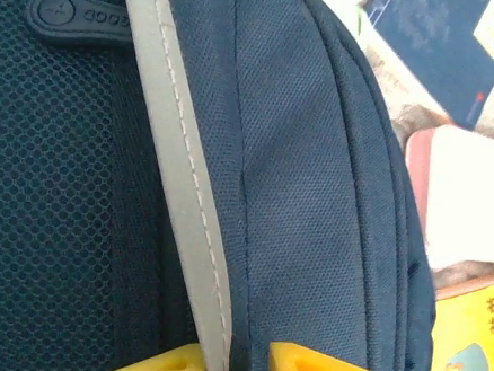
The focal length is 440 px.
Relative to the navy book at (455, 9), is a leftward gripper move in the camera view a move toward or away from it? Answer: Away from
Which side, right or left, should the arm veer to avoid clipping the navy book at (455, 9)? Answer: Left
